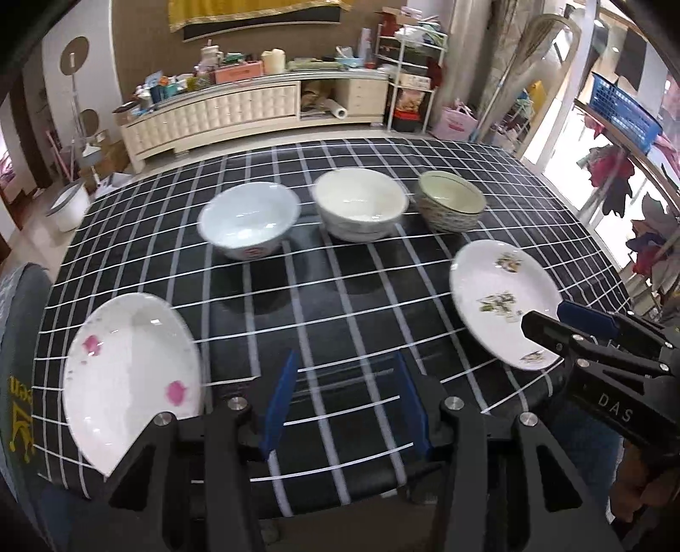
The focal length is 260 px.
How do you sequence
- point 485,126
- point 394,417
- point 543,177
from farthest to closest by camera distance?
point 485,126 > point 543,177 > point 394,417

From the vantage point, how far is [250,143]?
1323 millimetres

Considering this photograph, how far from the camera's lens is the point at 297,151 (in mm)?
454

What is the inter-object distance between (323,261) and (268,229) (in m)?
0.080

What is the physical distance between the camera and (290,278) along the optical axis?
0.924ft

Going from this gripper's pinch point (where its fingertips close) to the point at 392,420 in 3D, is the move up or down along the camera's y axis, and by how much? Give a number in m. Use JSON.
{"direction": "down", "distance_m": 0.083}

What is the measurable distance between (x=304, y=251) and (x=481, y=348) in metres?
0.231

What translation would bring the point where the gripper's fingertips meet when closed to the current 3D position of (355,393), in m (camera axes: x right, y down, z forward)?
(0.011, 0.061, 0.085)

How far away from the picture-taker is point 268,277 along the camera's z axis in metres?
0.280

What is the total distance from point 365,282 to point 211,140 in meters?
1.551

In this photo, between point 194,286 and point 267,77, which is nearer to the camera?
point 194,286

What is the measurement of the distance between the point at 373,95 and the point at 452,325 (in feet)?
5.560

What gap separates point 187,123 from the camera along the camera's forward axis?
1102 mm

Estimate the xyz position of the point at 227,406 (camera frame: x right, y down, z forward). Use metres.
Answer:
(-0.037, 0.039, 0.071)

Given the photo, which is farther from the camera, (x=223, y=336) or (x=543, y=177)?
(x=543, y=177)

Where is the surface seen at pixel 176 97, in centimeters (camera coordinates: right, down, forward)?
(-93.4, -105.2, 94.0)

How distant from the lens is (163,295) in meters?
0.255

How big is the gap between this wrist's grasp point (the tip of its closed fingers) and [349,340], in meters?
0.117

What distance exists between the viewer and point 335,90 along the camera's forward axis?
1453mm

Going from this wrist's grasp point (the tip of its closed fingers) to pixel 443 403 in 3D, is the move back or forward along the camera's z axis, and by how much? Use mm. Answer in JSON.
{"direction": "back", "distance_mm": 56}

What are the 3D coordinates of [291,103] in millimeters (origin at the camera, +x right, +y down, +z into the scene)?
(-311, -1089, 1269)

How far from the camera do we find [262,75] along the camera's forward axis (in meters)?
1.058

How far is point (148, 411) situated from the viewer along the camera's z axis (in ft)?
0.533

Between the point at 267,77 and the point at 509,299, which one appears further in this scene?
the point at 267,77

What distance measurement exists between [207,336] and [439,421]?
235 mm

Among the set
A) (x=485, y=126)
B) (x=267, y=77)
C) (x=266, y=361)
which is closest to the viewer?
(x=266, y=361)

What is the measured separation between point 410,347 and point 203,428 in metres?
0.211
